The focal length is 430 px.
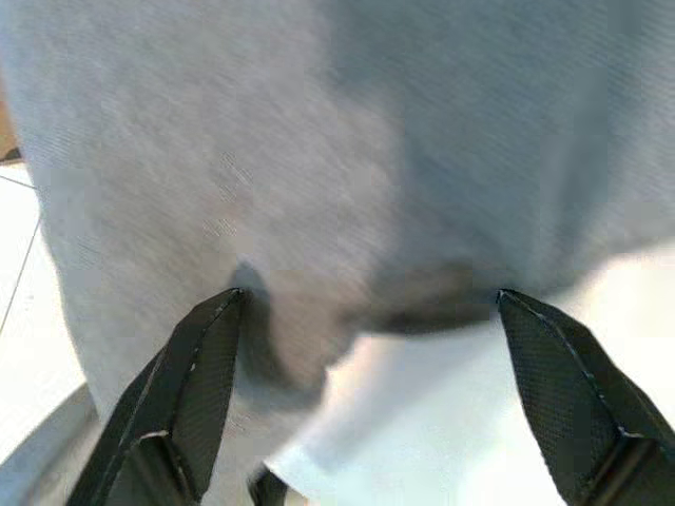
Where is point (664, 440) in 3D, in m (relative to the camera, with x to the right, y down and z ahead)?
(0.051, 0.029, 0.065)

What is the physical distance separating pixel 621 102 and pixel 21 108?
0.148m

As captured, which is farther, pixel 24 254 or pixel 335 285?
pixel 24 254

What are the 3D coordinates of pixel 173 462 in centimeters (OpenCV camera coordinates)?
(-2.6, 3.5, 7.0)

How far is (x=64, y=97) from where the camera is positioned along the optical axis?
4.32 inches

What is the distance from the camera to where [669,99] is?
0.086 metres

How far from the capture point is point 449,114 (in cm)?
8.8

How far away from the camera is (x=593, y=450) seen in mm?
73

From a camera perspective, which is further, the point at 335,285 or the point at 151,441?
the point at 335,285

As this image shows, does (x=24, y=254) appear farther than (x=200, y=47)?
Yes

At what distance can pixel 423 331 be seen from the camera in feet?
0.357

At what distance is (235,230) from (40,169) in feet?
0.201

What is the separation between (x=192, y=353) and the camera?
0.079 meters

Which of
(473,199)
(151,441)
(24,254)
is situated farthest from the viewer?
(24,254)

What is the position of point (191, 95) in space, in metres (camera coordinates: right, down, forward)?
(-0.034, -0.037, 0.102)

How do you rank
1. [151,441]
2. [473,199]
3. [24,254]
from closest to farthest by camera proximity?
[151,441] < [473,199] < [24,254]

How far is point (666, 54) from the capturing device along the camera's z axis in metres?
0.084

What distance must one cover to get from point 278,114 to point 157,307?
6.0cm

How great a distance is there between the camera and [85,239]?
0.113 metres

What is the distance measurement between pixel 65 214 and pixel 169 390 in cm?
7.0

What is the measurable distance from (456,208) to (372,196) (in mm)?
18

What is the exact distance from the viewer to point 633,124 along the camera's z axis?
0.089m

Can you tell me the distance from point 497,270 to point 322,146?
51 millimetres
